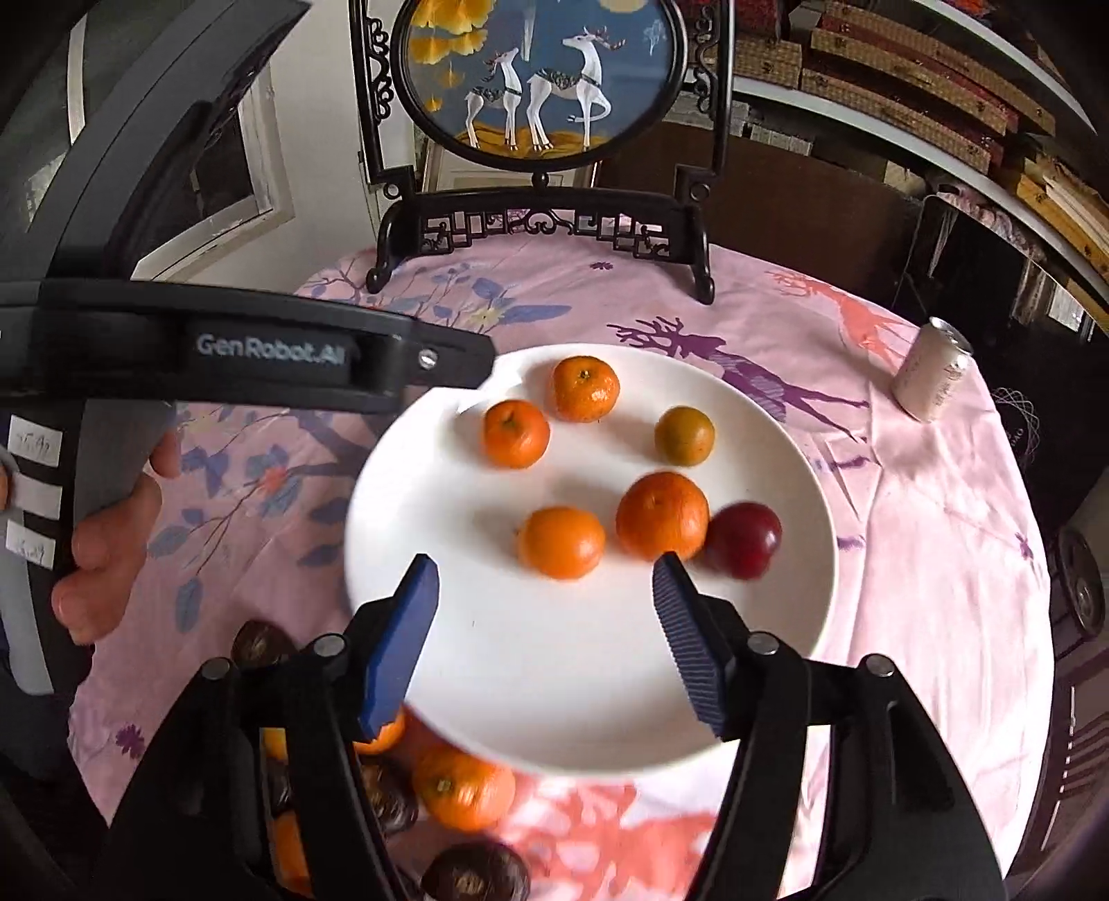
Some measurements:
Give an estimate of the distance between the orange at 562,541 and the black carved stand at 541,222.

40.1 cm

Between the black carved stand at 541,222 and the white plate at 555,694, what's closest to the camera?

the white plate

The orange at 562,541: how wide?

4.1 cm

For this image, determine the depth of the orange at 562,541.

18.4 cm

